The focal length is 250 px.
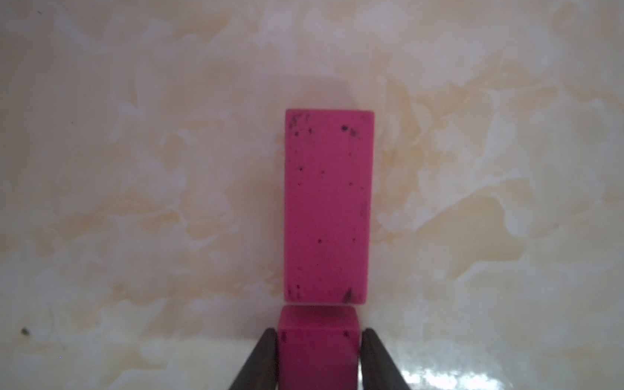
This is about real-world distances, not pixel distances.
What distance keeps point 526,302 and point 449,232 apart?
0.04 metres

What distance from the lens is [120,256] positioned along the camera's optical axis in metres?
0.10

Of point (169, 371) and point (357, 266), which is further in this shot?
point (169, 371)

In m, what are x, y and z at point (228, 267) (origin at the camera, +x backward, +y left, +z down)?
(-0.098, 0.032, 0.026)

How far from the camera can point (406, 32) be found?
8.9 cm

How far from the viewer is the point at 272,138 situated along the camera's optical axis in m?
0.09

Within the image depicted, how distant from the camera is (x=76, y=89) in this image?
0.312ft

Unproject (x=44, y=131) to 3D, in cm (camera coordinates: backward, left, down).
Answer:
(-9.7, 9.9, -2.2)

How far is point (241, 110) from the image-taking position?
0.307 feet

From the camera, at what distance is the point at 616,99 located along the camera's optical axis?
88 millimetres

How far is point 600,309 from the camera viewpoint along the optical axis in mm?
94

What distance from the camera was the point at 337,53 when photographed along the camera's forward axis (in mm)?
91

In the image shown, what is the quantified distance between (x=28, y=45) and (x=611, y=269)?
23.3cm

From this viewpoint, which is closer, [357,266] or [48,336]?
[357,266]

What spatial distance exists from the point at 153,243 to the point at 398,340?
10.3cm
